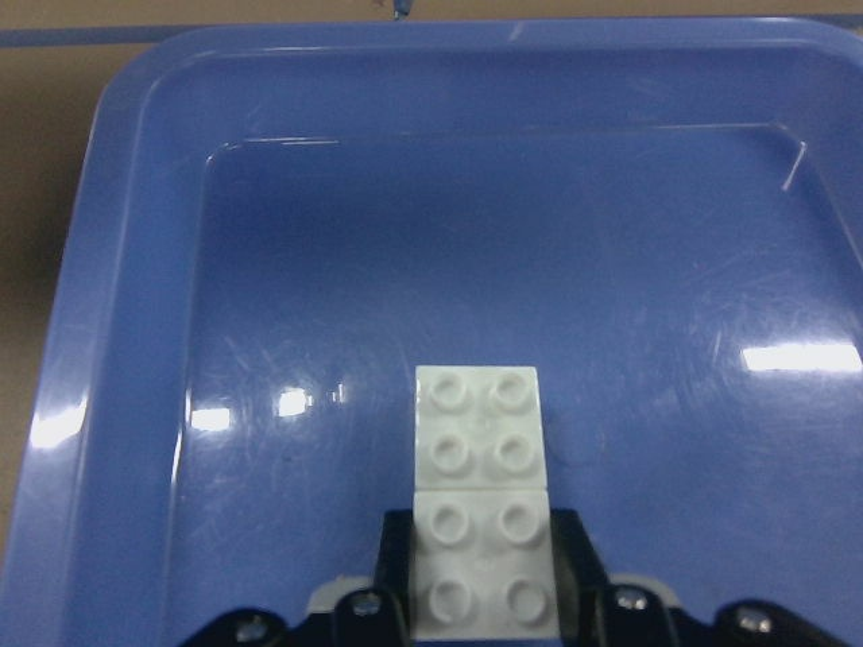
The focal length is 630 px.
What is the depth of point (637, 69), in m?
0.22
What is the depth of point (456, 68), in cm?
21.0
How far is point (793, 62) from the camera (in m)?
0.22
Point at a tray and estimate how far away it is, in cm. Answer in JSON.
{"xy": [95, 270], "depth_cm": 15.8}
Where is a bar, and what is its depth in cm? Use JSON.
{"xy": [479, 445], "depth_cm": 15.5}
